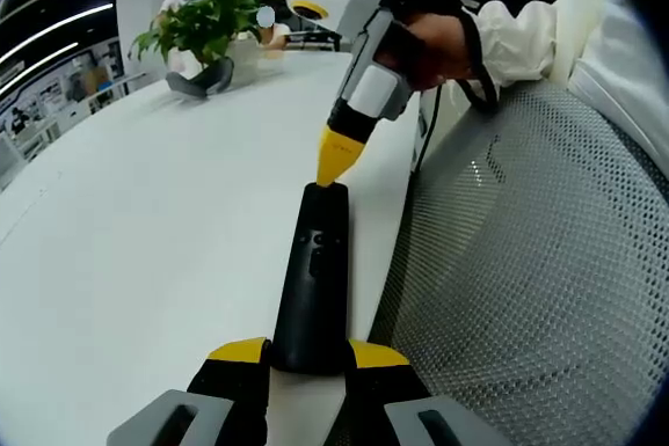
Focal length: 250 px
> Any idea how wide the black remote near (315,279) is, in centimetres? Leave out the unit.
3.6
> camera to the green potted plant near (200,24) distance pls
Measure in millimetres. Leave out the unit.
406
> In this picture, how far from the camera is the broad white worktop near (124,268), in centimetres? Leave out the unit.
15.2
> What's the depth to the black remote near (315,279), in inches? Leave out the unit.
5.2
